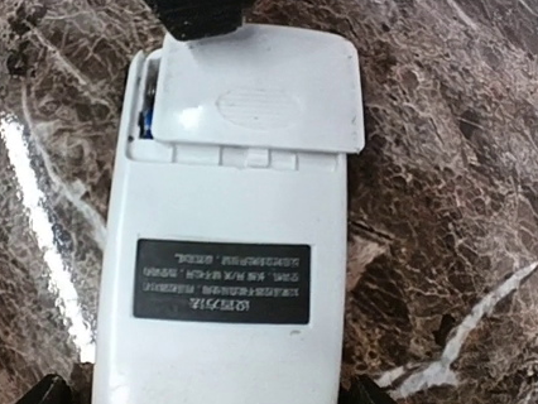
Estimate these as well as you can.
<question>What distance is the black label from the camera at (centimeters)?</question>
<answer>The depth of the black label is 8.9 cm.</answer>
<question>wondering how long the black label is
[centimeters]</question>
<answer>End to end, the black label spans about 3.7 cm.</answer>
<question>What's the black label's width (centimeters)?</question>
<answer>For the black label, the width is 1.6 cm.</answer>
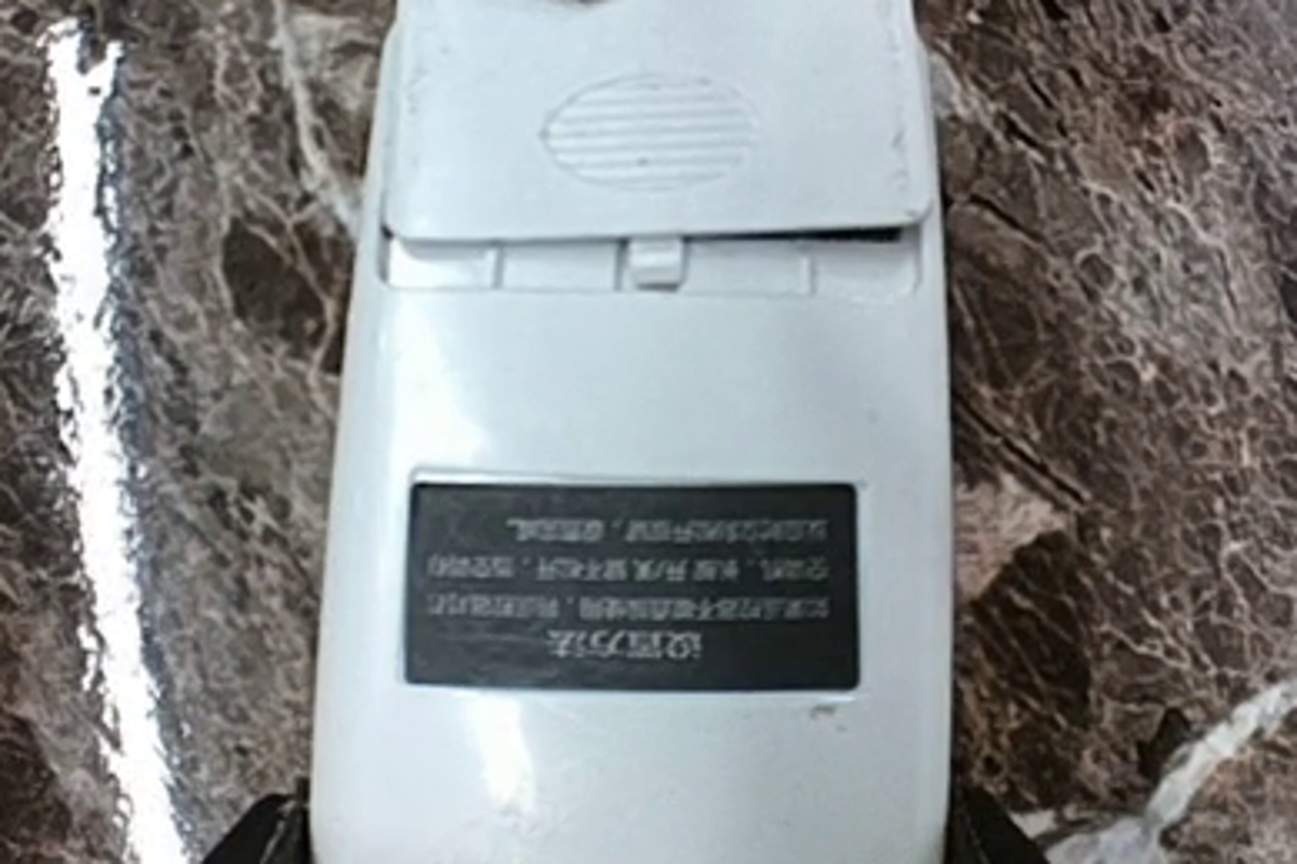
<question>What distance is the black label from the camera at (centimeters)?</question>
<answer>The depth of the black label is 8.9 cm.</answer>
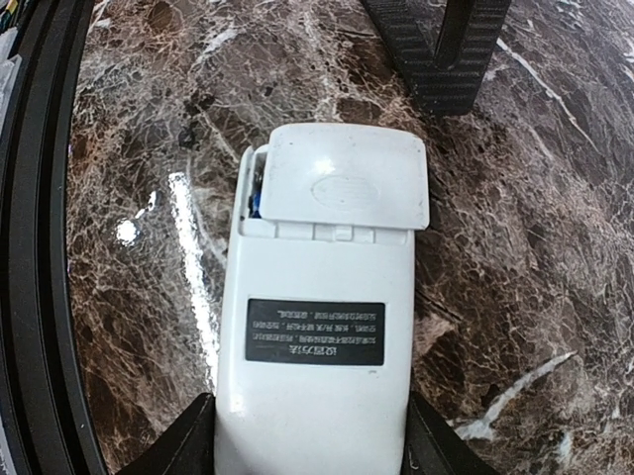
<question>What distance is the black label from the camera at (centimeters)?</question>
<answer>The depth of the black label is 8.7 cm.</answer>
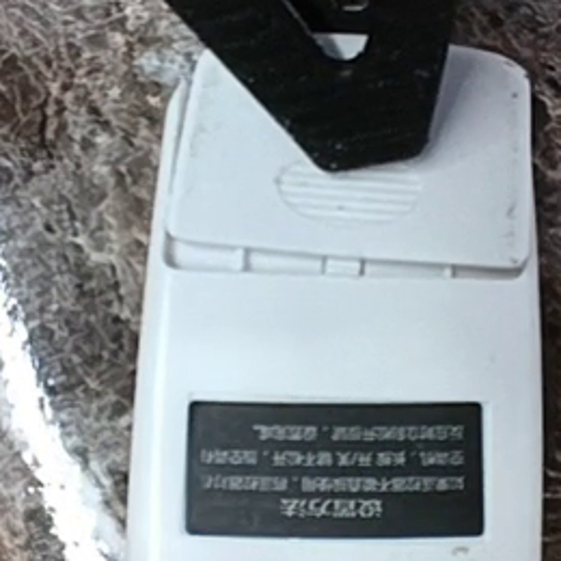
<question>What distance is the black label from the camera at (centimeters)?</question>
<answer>The depth of the black label is 8.9 cm.</answer>
